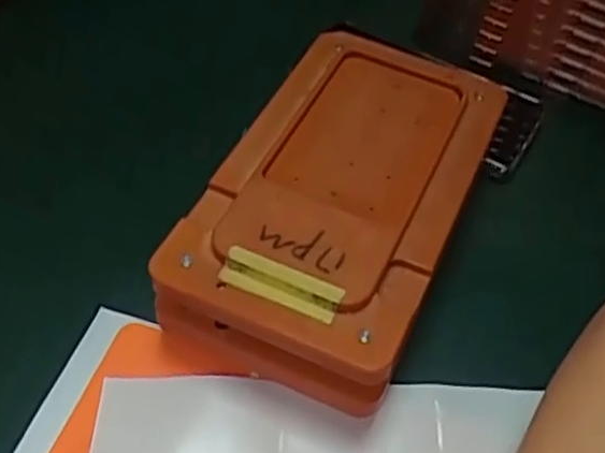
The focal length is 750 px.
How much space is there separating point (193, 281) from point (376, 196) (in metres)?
0.097

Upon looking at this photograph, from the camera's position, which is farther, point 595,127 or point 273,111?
point 595,127

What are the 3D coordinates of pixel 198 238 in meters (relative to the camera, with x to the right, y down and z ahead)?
(-0.047, 0.006, 0.344)

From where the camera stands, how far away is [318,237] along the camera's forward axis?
34.0 cm

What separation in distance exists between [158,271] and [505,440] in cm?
17.7

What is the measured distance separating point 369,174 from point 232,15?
14.91 inches

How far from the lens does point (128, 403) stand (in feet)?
1.165

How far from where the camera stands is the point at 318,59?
0.421m

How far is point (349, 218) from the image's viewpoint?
1.138 feet

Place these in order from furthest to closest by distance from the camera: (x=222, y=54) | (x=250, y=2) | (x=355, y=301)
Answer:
(x=222, y=54) → (x=250, y=2) → (x=355, y=301)

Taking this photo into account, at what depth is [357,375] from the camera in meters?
0.313

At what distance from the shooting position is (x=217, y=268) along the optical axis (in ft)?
1.098

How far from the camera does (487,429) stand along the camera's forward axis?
1.144 feet

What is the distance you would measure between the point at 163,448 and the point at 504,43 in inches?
13.94

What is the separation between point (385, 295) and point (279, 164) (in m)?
0.084

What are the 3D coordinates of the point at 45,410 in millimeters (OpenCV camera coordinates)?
(-124, 89, 368)

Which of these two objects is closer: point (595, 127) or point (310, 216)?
point (310, 216)

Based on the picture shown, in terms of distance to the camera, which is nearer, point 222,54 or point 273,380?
point 273,380

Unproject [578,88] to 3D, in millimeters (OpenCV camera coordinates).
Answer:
(190, -95, 512)

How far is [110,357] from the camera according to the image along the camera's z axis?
371 millimetres

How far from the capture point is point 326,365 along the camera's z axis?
0.318 m

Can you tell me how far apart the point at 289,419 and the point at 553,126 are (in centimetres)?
27.3

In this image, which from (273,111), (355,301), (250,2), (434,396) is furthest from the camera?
(250,2)
